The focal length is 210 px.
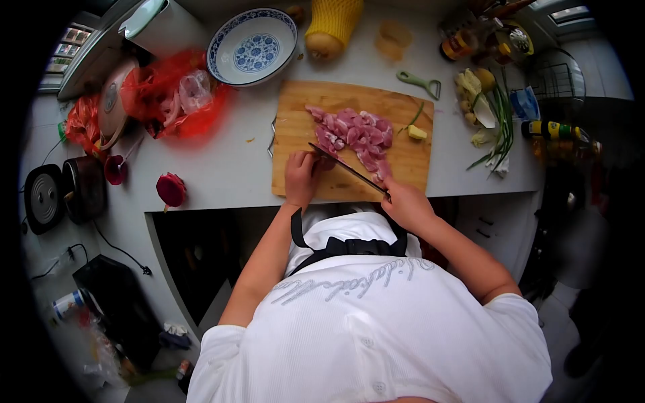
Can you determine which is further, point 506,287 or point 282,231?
point 282,231

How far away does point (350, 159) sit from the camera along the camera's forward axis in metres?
0.465

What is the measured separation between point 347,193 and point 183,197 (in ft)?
1.415

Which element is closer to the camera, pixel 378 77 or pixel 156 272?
pixel 378 77

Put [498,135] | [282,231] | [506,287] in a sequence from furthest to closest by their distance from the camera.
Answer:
[498,135]
[282,231]
[506,287]

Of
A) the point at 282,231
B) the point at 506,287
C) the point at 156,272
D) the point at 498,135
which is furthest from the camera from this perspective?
the point at 156,272

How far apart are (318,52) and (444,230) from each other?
443 mm

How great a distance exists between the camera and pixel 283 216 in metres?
0.430

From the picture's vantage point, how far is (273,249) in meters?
0.371

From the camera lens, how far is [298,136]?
439mm

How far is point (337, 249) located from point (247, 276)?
16.9cm

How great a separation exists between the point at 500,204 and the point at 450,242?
894 millimetres

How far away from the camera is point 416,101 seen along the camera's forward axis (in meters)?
0.452

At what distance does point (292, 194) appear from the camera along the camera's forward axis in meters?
0.438

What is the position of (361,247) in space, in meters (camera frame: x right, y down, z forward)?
(0.044, 0.078, 0.331)

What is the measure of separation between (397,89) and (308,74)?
0.755 feet

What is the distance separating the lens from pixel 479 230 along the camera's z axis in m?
1.042

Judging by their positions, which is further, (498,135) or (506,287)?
(498,135)

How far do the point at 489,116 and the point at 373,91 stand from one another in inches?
13.32

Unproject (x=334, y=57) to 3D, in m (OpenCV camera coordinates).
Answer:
(-0.002, -0.333, 0.399)

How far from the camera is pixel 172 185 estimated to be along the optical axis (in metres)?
0.405

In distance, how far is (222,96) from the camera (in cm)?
41.8

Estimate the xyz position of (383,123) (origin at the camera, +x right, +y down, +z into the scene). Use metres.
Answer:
(0.113, -0.178, 0.449)
